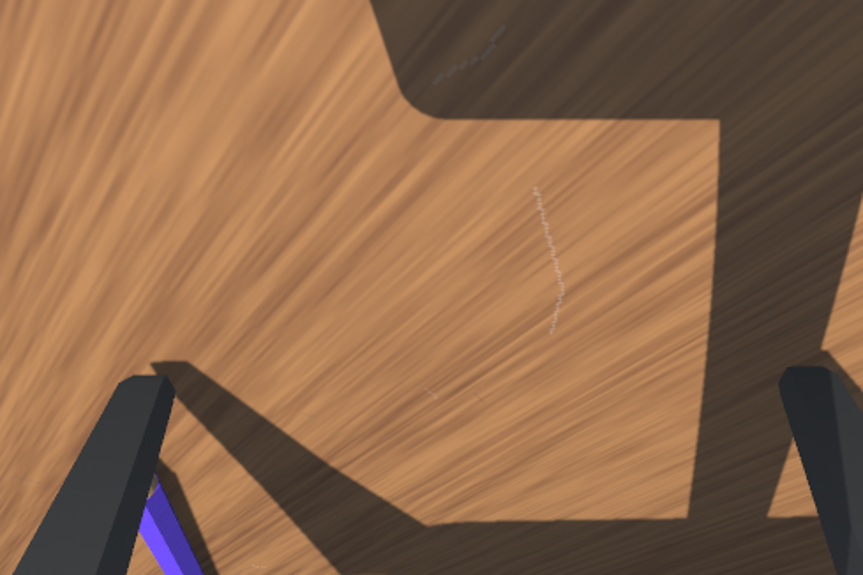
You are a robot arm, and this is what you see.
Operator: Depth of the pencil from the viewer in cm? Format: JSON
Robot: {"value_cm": 15.8}
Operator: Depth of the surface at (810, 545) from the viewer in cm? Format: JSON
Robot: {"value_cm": 16.8}
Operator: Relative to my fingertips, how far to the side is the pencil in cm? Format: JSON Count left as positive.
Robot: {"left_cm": 6.2}
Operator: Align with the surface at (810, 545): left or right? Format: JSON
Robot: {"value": "right"}
